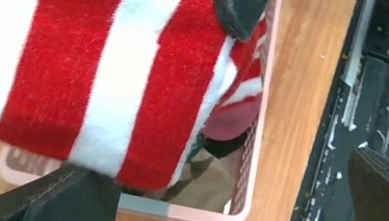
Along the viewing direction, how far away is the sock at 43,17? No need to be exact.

Estimated at 108 millimeters.

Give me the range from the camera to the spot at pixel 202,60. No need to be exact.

Roughly 123 millimeters.

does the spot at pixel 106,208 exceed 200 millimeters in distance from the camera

no

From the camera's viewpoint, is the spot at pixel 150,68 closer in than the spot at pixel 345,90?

yes

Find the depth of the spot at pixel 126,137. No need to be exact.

117 millimeters.

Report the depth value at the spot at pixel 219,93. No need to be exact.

Its depth is about 129 millimeters.

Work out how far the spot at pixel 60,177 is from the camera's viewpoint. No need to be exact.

The depth is 112 millimeters.

